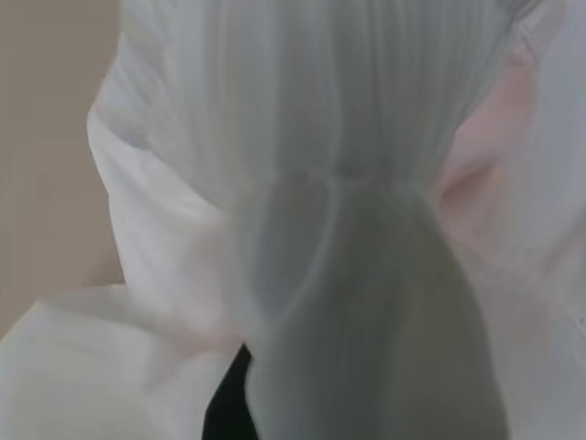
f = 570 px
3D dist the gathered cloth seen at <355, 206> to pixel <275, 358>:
2.1 cm
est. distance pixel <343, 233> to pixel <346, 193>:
0.5 cm
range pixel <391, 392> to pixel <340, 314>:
1.1 cm
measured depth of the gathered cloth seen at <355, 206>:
7.3 cm
